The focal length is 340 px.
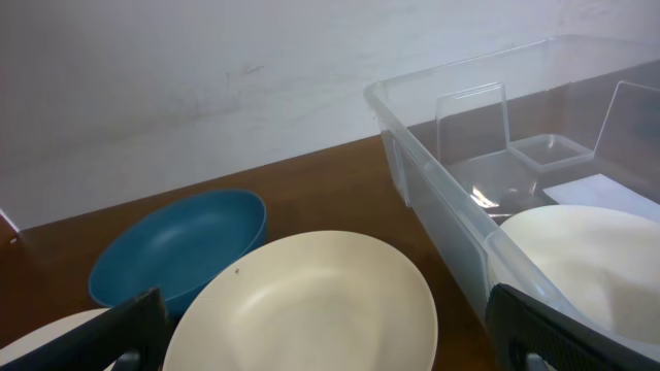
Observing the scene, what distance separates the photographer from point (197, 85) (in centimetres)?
53.9

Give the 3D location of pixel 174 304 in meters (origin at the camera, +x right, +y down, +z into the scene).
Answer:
(-0.148, 0.112, 0.315)

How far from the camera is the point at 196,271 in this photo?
0.40 m

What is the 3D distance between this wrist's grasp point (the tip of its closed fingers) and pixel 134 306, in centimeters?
4.9

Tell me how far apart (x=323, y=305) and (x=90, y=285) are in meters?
0.24

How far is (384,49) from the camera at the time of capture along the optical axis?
55.7cm

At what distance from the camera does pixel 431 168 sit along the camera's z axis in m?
0.21

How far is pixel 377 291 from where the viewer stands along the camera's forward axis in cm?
29.3

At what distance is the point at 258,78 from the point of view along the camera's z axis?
1.800ft

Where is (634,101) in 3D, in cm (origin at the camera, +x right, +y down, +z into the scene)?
(31.2, -8.7, 34.1)

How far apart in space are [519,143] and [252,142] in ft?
1.40

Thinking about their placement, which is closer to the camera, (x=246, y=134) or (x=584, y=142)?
(x=584, y=142)

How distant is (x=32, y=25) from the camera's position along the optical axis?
1.545 feet

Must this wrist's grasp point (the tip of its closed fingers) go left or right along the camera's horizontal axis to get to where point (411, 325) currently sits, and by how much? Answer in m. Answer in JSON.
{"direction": "right", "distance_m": 0.061}

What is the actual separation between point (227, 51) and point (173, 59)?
0.273 ft

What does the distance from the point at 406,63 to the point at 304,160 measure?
0.24 metres

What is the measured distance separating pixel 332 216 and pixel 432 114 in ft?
0.62

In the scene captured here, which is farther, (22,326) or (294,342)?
(22,326)

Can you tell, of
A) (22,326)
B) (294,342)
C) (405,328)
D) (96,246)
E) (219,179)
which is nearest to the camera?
(405,328)

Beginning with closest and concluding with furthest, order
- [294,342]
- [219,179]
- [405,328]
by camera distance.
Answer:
1. [405,328]
2. [294,342]
3. [219,179]

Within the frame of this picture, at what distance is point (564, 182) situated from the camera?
0.38 metres

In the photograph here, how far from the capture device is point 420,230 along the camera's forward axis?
1.235 ft

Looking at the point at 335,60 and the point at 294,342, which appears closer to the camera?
the point at 294,342

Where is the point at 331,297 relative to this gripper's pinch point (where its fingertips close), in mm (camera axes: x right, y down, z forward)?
(1, 71, 222)

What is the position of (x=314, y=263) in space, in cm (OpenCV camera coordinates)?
(-1.7, 7.6, 33.1)

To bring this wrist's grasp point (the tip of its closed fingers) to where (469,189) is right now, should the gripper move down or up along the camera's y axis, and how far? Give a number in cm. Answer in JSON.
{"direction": "up", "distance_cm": 3.0}

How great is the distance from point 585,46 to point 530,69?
5.9 cm
